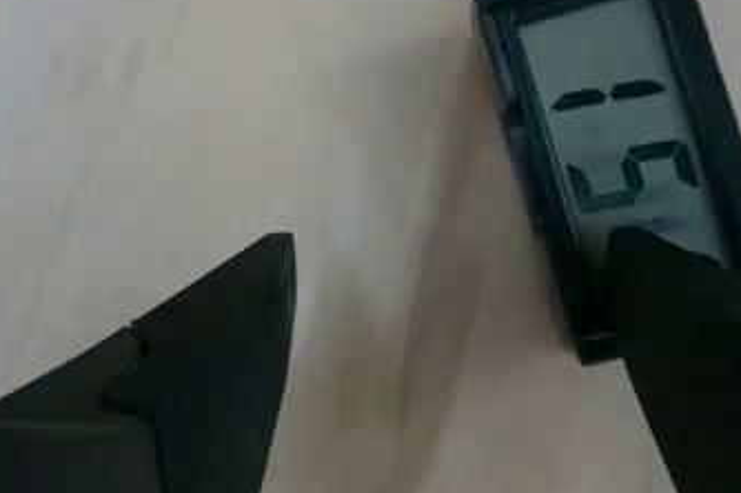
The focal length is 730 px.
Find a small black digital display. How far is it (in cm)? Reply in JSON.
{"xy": [631, 136], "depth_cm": 10.7}
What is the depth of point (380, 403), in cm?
11.9
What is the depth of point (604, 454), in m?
0.115
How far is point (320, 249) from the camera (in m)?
0.125
